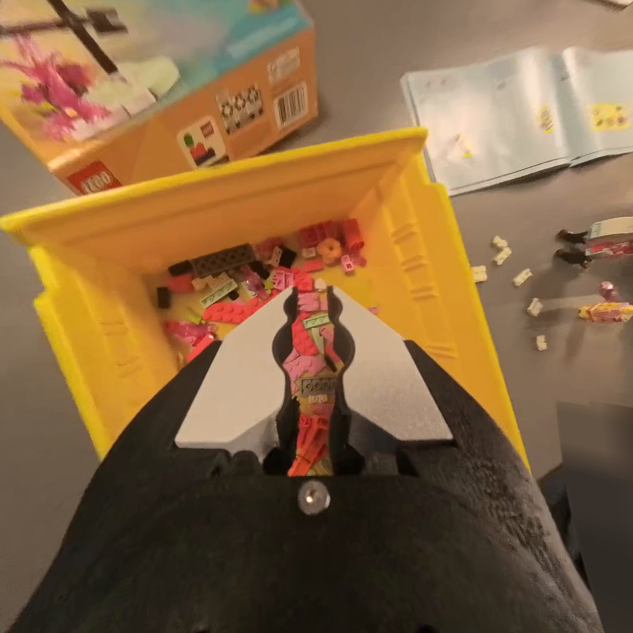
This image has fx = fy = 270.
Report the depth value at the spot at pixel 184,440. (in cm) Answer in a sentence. Seen from the camera, the spot at pixel 184,440 lies at a depth of 6.3 cm.
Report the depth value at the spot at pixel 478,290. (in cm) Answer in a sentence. Seen from the camera, the spot at pixel 478,290 lies at a depth of 28.9 cm.
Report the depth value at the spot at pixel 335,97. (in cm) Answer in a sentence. Seen from the camera, the spot at pixel 335,97 lies at a depth of 24.9 cm.
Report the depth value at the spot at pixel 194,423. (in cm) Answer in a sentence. Seen from the camera, the spot at pixel 194,423 lies at a depth of 6.7 cm.
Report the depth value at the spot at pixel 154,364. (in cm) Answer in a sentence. Seen from the camera, the spot at pixel 154,364 lies at a depth of 17.7 cm.
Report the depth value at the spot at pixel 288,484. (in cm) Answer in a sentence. Seen from the camera, the spot at pixel 288,484 lies at a depth of 5.2 cm.
